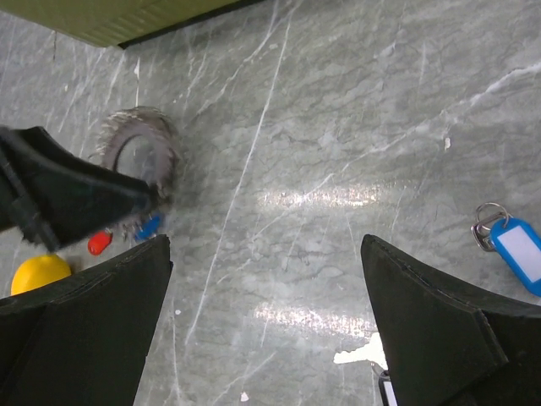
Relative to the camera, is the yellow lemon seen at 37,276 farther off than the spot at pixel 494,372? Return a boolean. true
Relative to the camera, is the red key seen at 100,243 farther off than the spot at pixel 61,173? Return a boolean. true
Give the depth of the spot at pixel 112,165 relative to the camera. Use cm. 37.8 centimeters or so.
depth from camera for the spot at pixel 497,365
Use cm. Estimated at 5.8 centimeters.
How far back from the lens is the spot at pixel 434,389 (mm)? Approximately 82 millimeters.
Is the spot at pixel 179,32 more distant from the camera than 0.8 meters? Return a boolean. false
